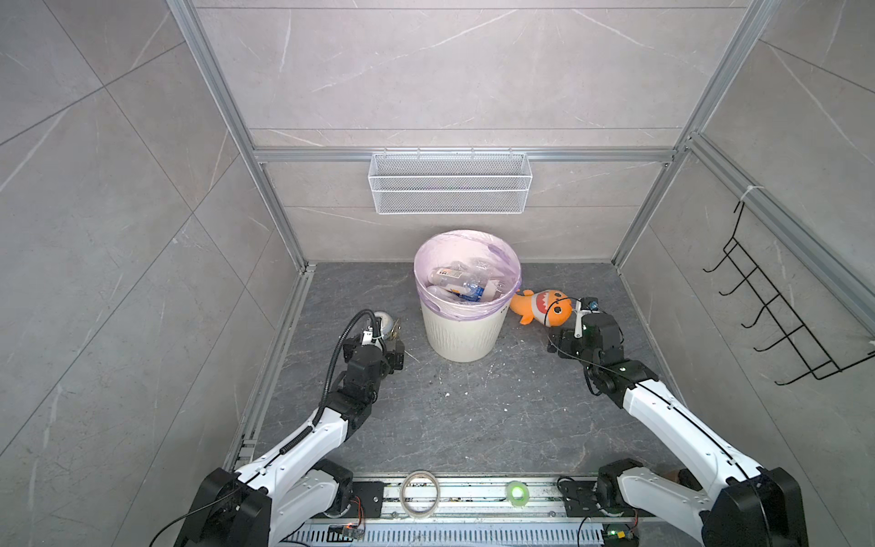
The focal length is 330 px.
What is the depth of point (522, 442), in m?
0.835
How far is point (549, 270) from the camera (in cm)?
121.2
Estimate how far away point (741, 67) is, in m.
0.757
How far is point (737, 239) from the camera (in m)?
0.773
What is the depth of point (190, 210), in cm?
72.9
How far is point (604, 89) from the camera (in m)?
0.828
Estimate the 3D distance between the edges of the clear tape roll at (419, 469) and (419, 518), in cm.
9.4
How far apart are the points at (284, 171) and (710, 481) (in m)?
1.159
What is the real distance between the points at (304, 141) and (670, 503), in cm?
112.7
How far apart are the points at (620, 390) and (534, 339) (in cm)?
45.3
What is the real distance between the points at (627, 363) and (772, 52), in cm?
72.2
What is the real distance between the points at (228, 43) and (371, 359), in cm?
77.3
